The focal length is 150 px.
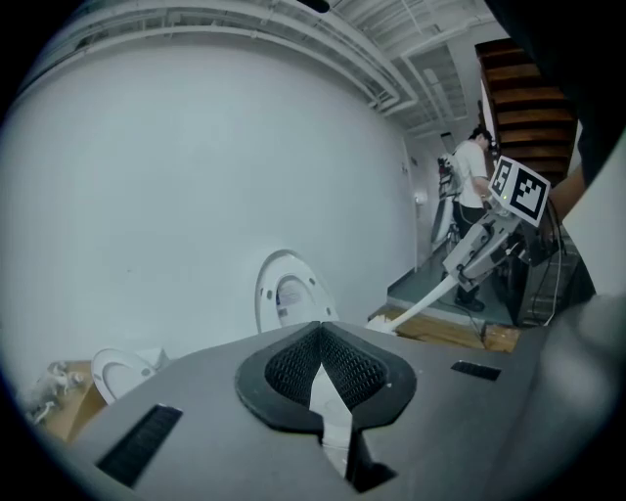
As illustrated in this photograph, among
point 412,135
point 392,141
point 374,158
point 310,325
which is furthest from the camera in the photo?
point 412,135

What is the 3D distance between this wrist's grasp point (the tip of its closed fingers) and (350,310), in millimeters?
1226

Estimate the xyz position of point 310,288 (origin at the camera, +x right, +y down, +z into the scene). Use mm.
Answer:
(-35, 208, 775)

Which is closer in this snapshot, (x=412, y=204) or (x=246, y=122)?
(x=246, y=122)

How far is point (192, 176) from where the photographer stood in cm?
54.0

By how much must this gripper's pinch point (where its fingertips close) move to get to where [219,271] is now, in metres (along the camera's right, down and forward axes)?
(-0.483, 0.054, 0.531)

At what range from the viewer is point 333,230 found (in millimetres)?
1043

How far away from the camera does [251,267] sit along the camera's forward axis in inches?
28.84

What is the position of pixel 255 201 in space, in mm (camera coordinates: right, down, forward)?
(-325, -257, 730)

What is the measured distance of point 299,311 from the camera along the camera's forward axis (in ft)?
2.526

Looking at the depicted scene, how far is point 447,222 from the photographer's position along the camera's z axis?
1.061m

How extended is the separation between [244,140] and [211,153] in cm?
19.4

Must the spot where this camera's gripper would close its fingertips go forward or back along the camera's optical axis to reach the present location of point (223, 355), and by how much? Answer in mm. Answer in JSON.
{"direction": "back", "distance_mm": 52}

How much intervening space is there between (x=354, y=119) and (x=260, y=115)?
40.77 inches

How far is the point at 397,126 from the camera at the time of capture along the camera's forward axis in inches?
73.05

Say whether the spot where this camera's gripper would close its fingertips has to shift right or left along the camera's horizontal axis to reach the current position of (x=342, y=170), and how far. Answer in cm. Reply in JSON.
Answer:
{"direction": "right", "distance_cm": 19.9}

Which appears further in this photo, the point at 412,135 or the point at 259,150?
the point at 412,135

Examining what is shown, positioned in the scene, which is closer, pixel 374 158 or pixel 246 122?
pixel 246 122

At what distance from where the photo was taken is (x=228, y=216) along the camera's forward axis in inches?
25.84

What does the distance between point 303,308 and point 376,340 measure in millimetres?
764

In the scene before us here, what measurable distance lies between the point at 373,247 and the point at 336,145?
95.6cm

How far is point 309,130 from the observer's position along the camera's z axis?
2.961 ft

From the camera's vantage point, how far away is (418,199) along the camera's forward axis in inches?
85.07

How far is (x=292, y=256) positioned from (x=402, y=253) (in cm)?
157.5

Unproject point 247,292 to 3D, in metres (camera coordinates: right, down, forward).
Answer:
(-0.365, 0.226, 0.723)

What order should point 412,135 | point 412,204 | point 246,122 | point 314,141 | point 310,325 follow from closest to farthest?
point 310,325 → point 246,122 → point 314,141 → point 412,204 → point 412,135

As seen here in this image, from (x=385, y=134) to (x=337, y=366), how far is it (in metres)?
2.386
